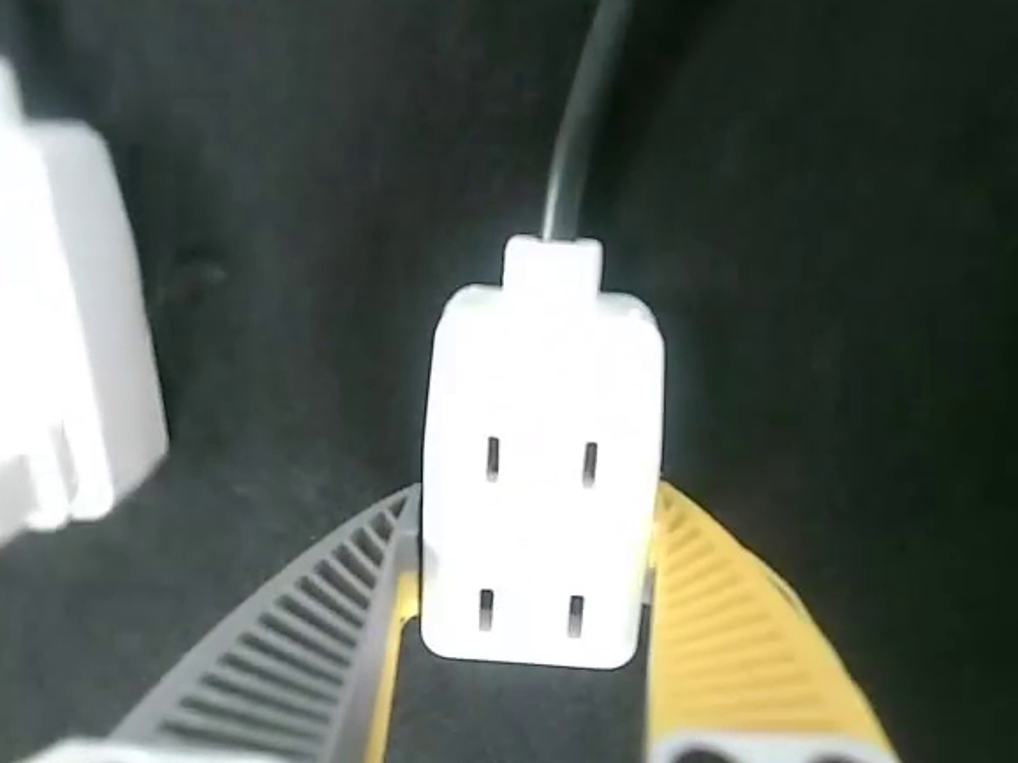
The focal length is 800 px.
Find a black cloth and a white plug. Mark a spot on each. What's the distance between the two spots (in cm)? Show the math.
Black cloth: pixel (832, 194), depth ≈ 10.6 cm
White plug: pixel (541, 446), depth ≈ 10.2 cm
Offset across the image ≈ 5.1 cm
Depth offset = 10.6 - 10.2 = 0.4 cm
Total distance = sqrt(offset across the image^2 + depth offset^2) = sqrt(5.1^2 + 0.4^2) = 5.1 cm
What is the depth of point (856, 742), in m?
0.074
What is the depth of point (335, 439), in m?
0.121
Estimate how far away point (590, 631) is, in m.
0.110
